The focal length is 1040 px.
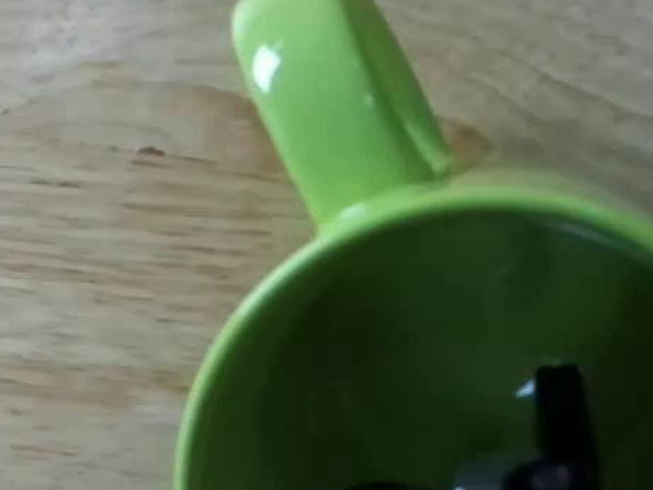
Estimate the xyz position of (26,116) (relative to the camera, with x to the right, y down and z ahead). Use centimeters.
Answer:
(-6.2, -2.7, 23.5)

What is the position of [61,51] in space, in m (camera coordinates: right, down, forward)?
(-0.054, -0.040, 0.231)

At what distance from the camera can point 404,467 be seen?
0.686ft

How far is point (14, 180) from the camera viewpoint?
23.8cm

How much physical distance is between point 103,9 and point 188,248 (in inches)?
2.04

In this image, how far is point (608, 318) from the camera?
20.4cm

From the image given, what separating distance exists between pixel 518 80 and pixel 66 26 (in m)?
0.094

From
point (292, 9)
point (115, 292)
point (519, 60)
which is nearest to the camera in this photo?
point (292, 9)

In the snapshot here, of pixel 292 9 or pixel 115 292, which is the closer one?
pixel 292 9

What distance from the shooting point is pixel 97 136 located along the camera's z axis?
233mm

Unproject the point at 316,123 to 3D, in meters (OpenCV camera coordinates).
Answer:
(-0.001, -0.017, 0.153)

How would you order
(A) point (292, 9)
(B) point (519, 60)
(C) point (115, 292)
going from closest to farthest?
(A) point (292, 9)
(B) point (519, 60)
(C) point (115, 292)

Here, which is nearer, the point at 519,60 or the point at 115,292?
the point at 519,60

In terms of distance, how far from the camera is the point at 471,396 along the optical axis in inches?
8.44

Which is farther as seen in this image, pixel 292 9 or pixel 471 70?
pixel 471 70

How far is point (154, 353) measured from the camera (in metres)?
0.239

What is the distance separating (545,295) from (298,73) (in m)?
0.082

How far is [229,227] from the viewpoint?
0.231 m

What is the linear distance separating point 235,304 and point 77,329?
1.41 inches

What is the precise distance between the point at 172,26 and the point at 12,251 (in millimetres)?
61

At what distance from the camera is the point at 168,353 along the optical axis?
0.238 m

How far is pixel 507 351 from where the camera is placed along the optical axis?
0.697ft

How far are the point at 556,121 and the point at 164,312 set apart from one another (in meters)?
0.095
